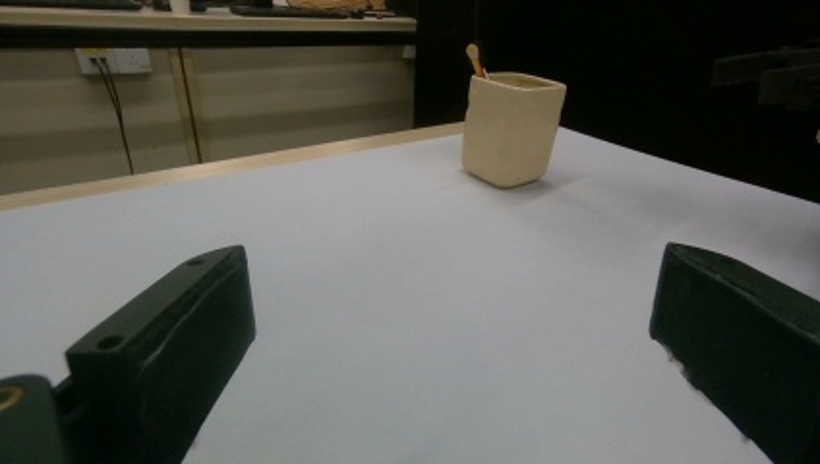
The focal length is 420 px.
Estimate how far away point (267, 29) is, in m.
1.095
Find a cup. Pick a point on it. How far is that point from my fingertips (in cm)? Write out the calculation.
Where the fingertips would meet: pixel (446, 260), depth ≈ 11.4 cm
Cup: pixel (517, 101), depth ≈ 41.5 cm
Ahead = object depth - fingertip depth = 41.5 - 11.4 = 30.1 cm
Right of the fingertips ≈ 9.6 cm
Down from the fingertips ≈ -13.8 cm
Distance = √(ahead² + right² + down²) = √(30.1² + 9.6² + (-13.8)²) = 34.5 cm
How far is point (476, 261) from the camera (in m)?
0.338
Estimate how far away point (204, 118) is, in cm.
143.0
